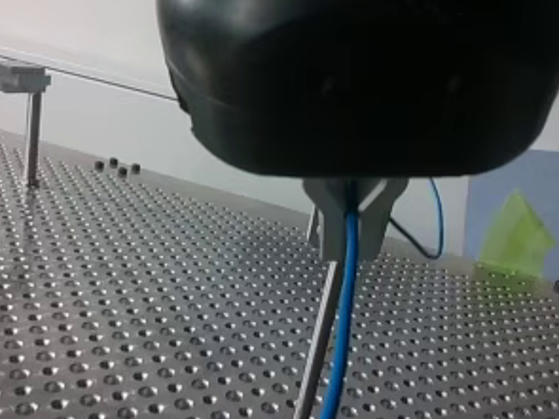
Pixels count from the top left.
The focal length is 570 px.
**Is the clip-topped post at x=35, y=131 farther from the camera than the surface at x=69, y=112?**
No

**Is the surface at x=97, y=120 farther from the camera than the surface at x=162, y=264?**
Yes

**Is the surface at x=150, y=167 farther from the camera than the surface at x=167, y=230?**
Yes

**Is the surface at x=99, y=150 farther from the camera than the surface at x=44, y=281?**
Yes

